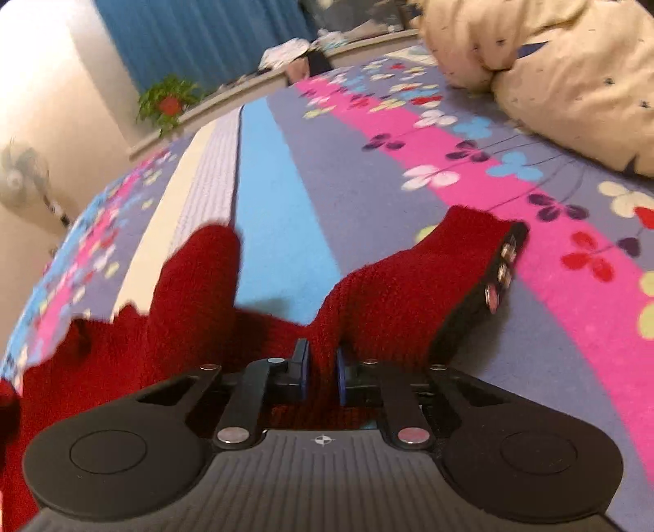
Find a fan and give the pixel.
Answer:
[20,175]

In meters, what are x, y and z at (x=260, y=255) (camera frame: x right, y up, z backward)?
(-0.065, 0.018, -0.317)

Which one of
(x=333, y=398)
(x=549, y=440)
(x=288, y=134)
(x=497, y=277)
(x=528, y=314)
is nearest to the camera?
(x=549, y=440)

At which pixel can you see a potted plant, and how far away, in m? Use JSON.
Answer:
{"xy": [169, 102], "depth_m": 1.526}

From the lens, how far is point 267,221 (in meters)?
0.360

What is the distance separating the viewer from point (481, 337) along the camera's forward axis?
0.176 meters

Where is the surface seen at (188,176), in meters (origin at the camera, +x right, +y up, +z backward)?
(-0.312, 0.221, -0.639)

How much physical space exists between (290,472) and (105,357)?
11.73 inches

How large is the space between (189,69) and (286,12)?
83.1 centimetres

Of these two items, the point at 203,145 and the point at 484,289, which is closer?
the point at 484,289

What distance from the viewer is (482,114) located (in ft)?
1.344

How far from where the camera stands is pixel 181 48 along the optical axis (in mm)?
1635

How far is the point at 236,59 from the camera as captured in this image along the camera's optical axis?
70.73 inches

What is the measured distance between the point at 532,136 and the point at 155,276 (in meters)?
0.563

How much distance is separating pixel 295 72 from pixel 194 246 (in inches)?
65.29

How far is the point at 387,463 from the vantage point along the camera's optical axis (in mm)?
49

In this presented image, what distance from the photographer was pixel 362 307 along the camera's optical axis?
0.145 metres

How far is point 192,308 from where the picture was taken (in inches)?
5.89

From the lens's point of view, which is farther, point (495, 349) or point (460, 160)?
point (460, 160)
